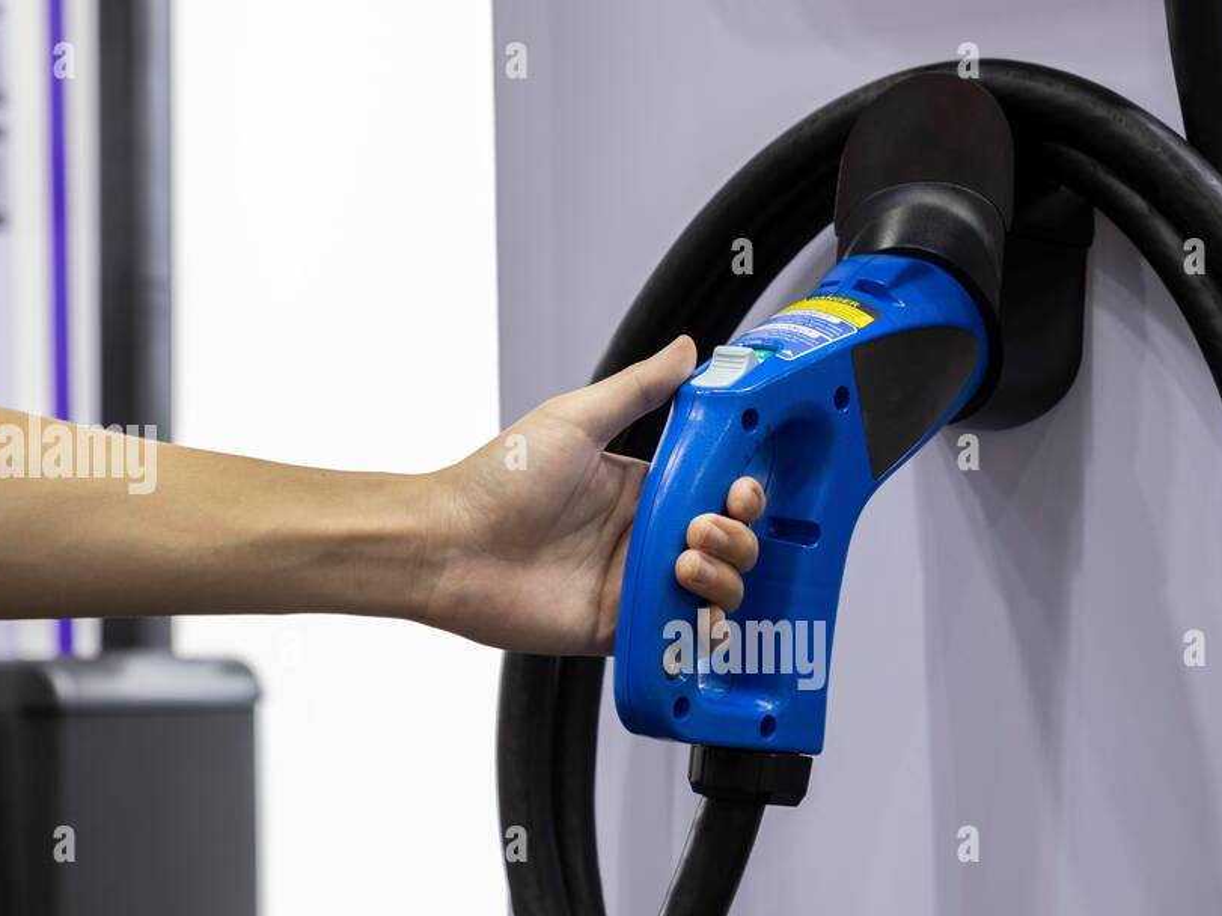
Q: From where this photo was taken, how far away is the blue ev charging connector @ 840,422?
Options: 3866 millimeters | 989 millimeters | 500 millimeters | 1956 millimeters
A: 989 millimeters
